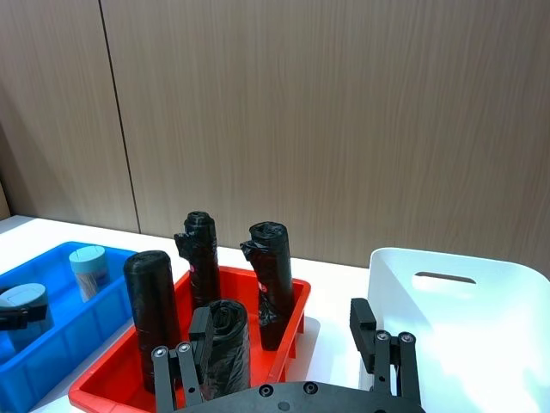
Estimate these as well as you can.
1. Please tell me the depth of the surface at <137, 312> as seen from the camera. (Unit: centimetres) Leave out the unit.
33.9
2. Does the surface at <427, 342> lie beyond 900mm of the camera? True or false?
false
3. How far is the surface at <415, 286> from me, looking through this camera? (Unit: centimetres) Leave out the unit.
45.9
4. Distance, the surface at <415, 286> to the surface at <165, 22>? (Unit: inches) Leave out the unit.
23.0
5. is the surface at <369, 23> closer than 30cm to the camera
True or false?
false
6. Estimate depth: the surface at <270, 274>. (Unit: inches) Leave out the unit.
15.9
